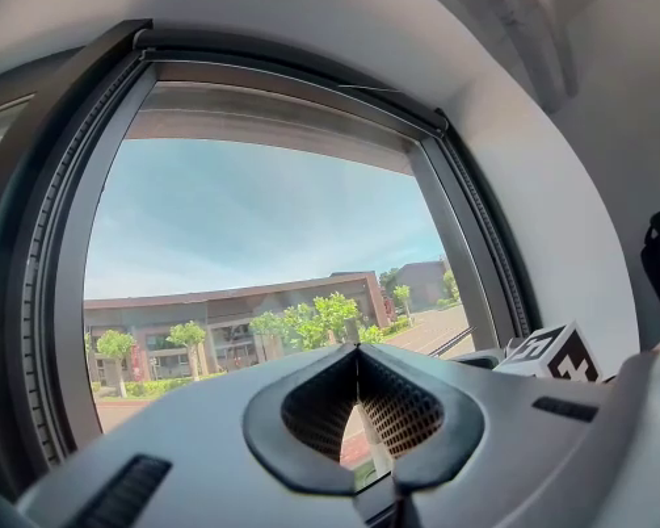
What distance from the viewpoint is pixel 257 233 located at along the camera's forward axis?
37.5cm

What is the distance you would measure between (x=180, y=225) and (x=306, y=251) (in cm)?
24.4

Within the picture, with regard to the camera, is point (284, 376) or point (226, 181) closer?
point (284, 376)

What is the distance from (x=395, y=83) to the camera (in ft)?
1.409

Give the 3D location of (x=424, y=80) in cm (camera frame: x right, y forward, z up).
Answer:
(27.3, 41.5, 55.7)

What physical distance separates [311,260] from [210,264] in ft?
0.632

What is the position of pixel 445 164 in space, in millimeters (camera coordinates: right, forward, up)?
(351, 501, 305)

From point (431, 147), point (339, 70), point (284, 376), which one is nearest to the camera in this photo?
point (284, 376)

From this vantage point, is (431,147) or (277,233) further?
(431,147)

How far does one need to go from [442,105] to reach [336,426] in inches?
33.71

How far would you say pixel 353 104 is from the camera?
40.5 centimetres

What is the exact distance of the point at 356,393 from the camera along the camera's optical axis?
102mm

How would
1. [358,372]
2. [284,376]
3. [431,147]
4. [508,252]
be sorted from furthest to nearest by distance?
[431,147] → [508,252] → [358,372] → [284,376]

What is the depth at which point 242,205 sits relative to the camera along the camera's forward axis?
0.367 m

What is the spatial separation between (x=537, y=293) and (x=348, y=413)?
1.911 feet

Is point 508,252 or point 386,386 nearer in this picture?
point 386,386

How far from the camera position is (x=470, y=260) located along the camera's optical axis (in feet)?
1.568

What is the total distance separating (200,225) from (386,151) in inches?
21.81

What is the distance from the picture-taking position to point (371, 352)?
3.74 inches

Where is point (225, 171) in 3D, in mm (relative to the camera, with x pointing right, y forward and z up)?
(-217, 359, 183)

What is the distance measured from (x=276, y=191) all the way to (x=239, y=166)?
95 mm

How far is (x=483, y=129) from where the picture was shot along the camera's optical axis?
41.4 centimetres

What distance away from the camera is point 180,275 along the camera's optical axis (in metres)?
0.308
